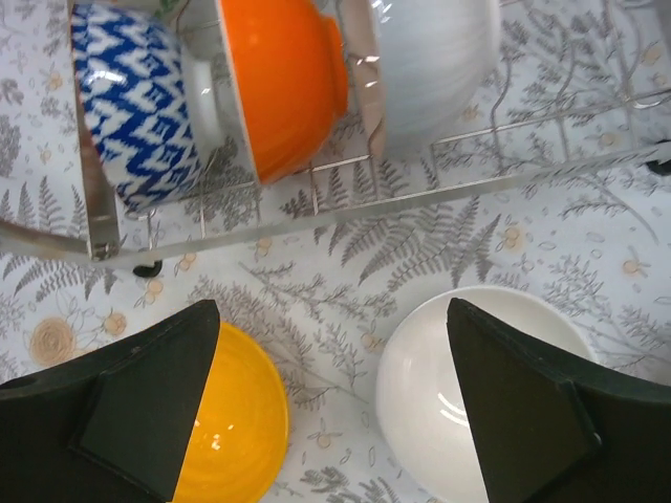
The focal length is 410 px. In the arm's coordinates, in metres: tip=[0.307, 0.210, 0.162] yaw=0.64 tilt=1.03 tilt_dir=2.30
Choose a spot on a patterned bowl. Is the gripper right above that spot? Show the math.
Patterned bowl: pixel (145, 93)
Going straight down, the gripper lands at: (366, 314)
Offset right in the image ≈ -0.094 m
Offset up in the image ≈ 0.102 m
Image right, in the arm's axes = (cos(yaw), sin(yaw)) = (cos(0.64), sin(0.64)) = (0.802, 0.597)
Image up, in the arm's axes = (-sin(yaw), cos(yaw)) = (-0.597, 0.802)
Move = offset right × image right + offset up × image up = -0.094 × (0.802, 0.597) + 0.102 × (-0.597, 0.802) = (-0.136, 0.026) m
New position = tip + move = (0.307, 0.210) + (-0.136, 0.026) = (0.171, 0.236) m
Distance to move = √((-0.136)² + 0.026²) = 0.138 m
Lined up (within 0.02 m)? 0.138 ≥ 0.02, so no
